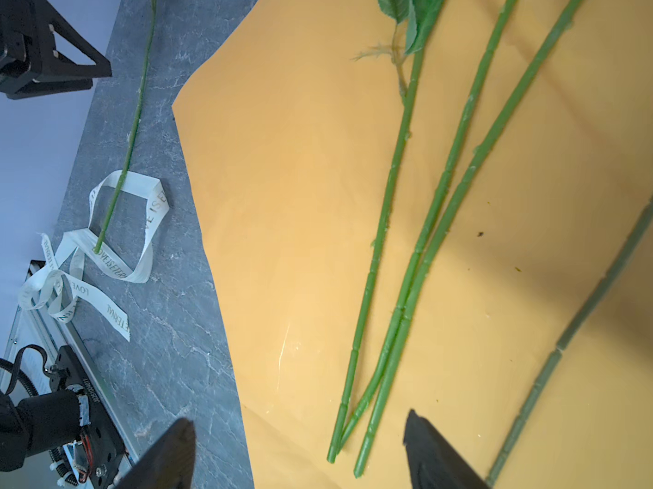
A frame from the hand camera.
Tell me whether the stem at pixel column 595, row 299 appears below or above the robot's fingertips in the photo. Above.
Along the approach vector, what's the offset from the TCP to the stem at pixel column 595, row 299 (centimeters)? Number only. 6.3
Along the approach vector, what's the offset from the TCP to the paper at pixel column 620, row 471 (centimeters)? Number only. 2.2
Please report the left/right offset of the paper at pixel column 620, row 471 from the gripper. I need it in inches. 5.8 right
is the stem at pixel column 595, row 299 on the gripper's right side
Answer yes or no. Yes.
